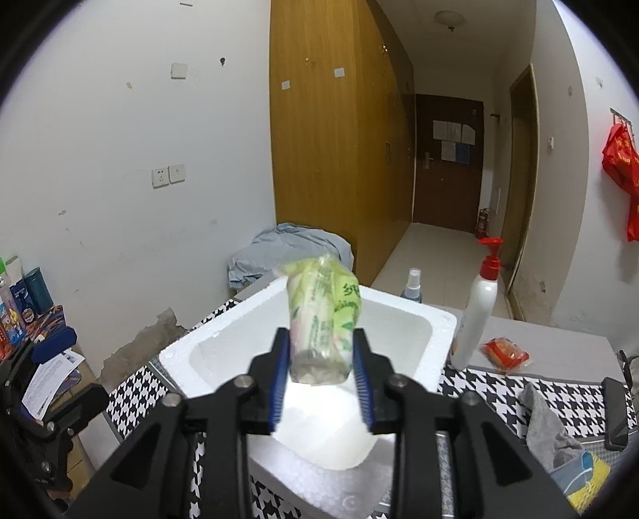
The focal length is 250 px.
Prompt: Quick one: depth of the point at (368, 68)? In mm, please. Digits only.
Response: 1119

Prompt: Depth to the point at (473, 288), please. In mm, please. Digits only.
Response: 280

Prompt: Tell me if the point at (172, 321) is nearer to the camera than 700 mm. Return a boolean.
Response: false

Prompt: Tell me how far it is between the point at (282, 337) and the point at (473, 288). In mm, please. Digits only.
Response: 281

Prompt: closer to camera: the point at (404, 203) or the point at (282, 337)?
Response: point at (282, 337)

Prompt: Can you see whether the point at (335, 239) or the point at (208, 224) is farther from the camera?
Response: point at (335, 239)

